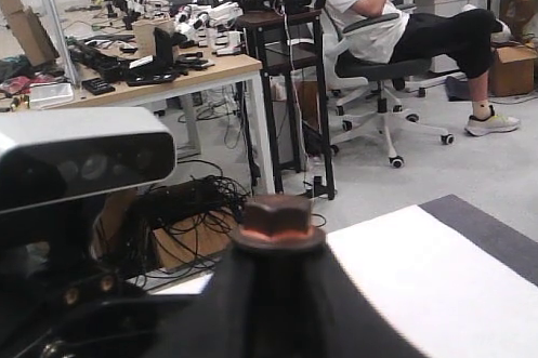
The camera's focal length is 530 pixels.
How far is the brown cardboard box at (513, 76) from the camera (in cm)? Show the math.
Physical size ~ 28.6 cm
Edge pixels: (513, 47), (513, 94)
Size in the image = 94 - 47 = 47 px
Depth = focal length * physical size / size in the image = 530 * 28.6 / 47 = 322.5 cm
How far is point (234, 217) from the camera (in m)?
2.044
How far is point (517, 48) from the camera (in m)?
3.244
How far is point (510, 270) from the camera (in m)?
0.672
